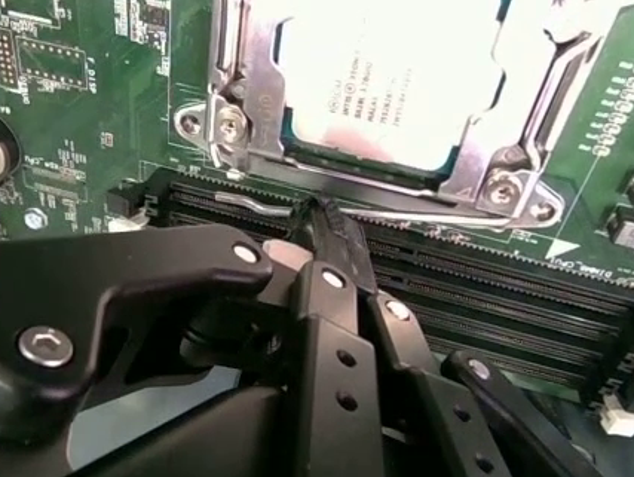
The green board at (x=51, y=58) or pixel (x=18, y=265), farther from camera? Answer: the green board at (x=51, y=58)
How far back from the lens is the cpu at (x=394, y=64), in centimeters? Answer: 13.4 cm
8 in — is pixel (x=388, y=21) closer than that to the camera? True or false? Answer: true
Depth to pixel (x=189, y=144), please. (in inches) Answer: 6.5 in
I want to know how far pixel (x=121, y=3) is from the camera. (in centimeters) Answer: 14.6 cm
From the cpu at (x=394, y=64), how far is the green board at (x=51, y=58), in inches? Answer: 3.7 in
